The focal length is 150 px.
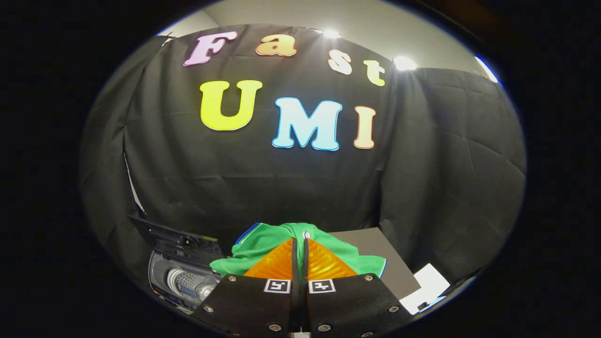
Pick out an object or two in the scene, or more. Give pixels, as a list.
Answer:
- white sheet (429, 286)
- perforated metal drum (189, 283)
- green garment (272, 240)

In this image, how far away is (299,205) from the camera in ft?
3.039

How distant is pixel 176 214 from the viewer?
0.654 meters

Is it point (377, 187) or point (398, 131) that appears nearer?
point (398, 131)

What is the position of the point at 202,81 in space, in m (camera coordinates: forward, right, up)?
(0.510, -0.523, 0.558)

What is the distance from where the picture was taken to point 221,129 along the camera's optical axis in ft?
2.219

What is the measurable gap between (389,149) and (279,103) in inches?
30.60

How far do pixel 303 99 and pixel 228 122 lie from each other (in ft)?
1.361

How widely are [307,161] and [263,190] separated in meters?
0.310

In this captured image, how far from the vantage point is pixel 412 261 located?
70.3 cm

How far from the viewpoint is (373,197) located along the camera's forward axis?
1.046m

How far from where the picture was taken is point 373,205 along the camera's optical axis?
1065 mm

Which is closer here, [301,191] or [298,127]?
[298,127]

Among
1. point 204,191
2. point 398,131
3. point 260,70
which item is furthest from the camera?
point 398,131

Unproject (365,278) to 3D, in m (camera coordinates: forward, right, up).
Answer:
(0.062, 0.035, -0.067)

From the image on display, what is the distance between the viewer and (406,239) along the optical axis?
30.92 inches

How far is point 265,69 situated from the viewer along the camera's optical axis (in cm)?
61.0

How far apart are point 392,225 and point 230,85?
1390mm
